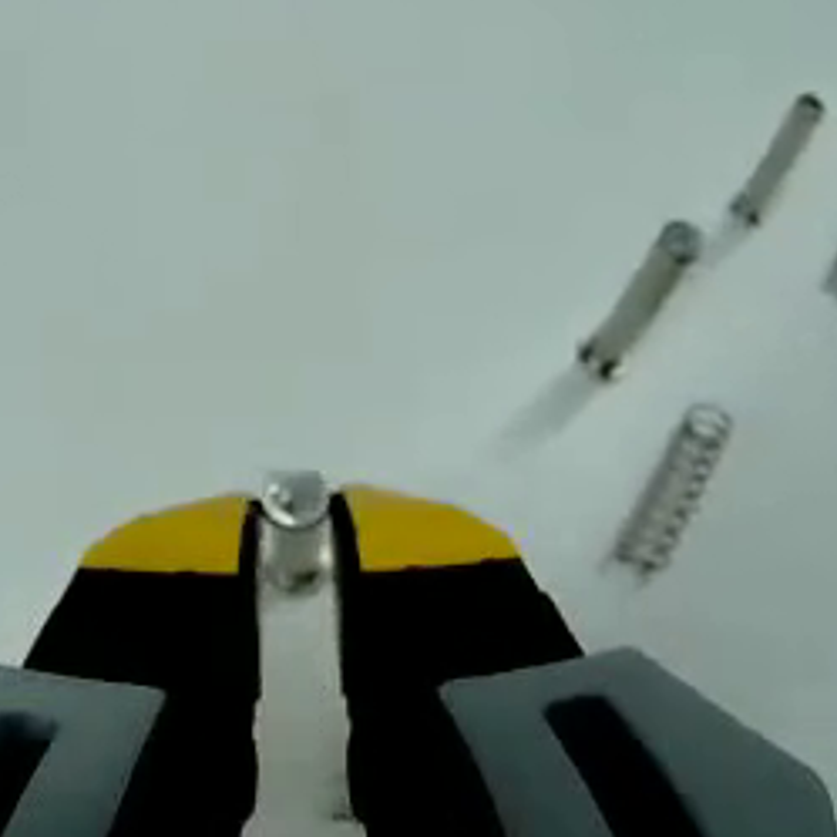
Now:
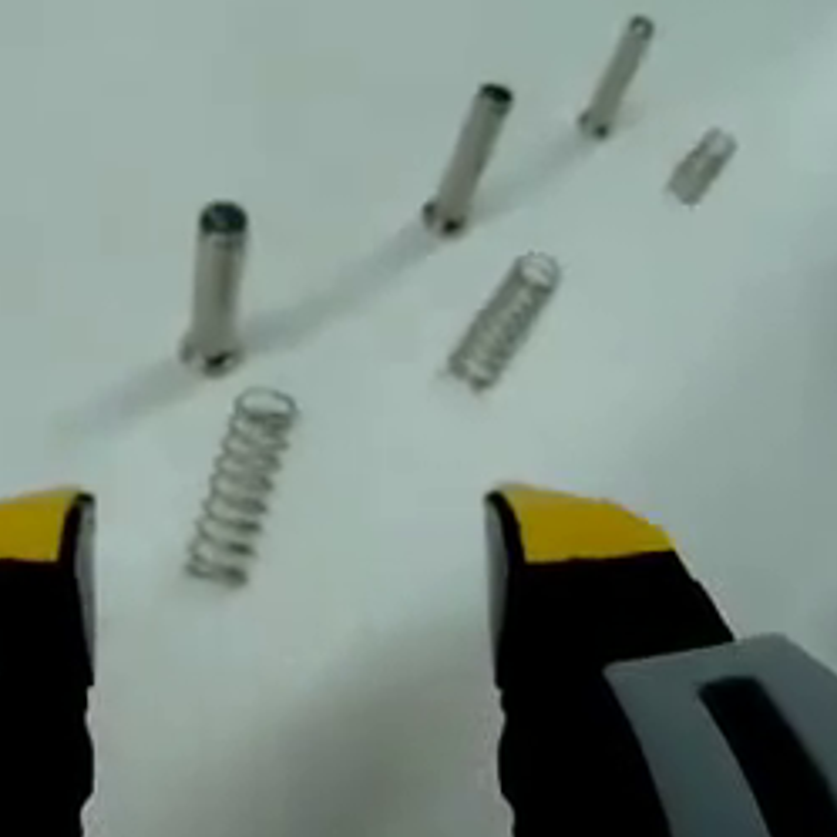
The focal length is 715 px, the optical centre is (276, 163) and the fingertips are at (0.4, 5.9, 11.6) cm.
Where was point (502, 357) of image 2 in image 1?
[670, 536]
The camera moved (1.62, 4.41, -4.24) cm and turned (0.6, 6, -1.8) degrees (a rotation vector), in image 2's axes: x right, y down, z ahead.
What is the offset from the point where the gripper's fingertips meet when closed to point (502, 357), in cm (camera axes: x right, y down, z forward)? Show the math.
Match in image 1: (670, 536)
Lens distortion: too large to triangulate
Estimated depth ≈ 20.1 cm
Right of the camera ≈ 6.8 cm
Down from the camera ≈ 5.8 cm
Offset = (right, down, depth) - fingertips = (6.8, 5.8, 20.1) - (0.4, 5.9, 11.6) = (6.4, -0.1, 8.5) cm
Between the fingers? no
